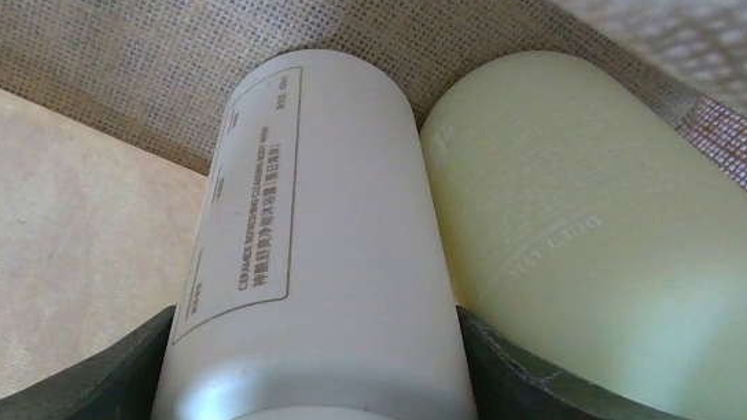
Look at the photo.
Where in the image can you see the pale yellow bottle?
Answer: [570, 231]
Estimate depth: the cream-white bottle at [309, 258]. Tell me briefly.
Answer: Around 4.2 inches.
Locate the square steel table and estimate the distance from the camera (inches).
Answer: I don't see any square steel table in this image.
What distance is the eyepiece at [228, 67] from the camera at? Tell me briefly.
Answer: I can't tell, because I don't see any eyepiece.
